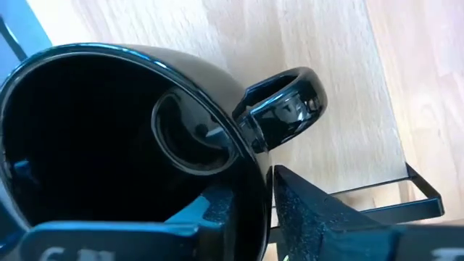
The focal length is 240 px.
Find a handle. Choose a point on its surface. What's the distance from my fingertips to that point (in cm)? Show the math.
Where the fingertips would meet: pixel (255, 174), depth: about 11.0 cm
Handle: pixel (283, 105), depth: about 8.7 cm
Forward = object depth - fingertip depth = 8.7 - 11.0 = -2.3 cm
Right of the fingertips: about 0.8 cm
Down from the fingertips: about -2.9 cm
Straight-line distance = sqrt(forward^2 + right^2 + down^2) = sqrt((-2.3)^2 + 0.8^2 + (-2.9)^2) = 3.8 cm
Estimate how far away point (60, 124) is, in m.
0.120
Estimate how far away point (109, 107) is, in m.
0.131
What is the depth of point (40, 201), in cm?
11.9
